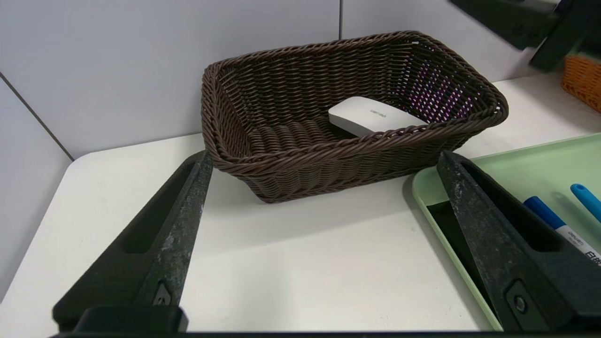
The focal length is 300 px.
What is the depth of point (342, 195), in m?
0.353
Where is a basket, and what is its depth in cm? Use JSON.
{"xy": [276, 144], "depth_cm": 40.6}
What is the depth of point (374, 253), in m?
0.298
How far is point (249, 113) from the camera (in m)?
0.416
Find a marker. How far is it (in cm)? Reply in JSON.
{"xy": [585, 196], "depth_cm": 30.4}
